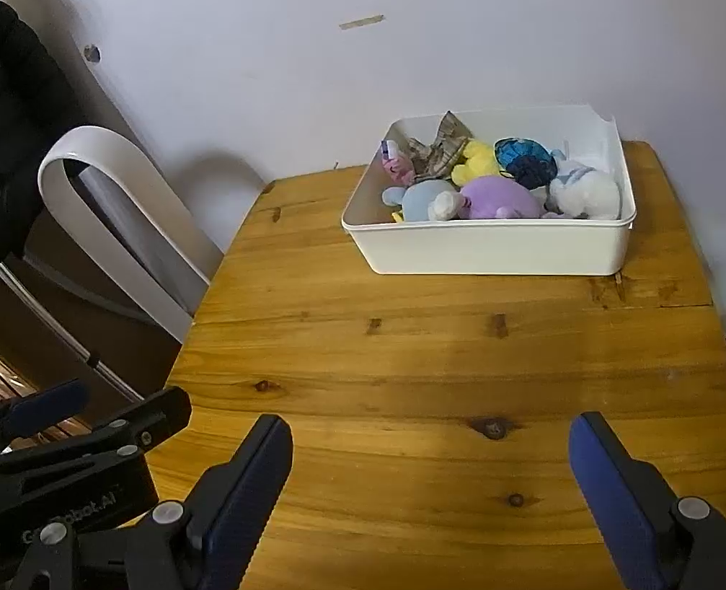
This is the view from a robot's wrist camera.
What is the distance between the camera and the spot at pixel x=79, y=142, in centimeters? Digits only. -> 49.4
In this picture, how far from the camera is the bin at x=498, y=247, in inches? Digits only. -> 16.7
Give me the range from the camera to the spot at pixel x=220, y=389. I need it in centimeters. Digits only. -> 49.3
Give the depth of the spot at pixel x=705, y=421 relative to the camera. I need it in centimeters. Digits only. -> 27.0
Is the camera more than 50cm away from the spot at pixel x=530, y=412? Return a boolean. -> false
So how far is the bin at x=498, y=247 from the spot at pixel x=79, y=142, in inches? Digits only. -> 21.8
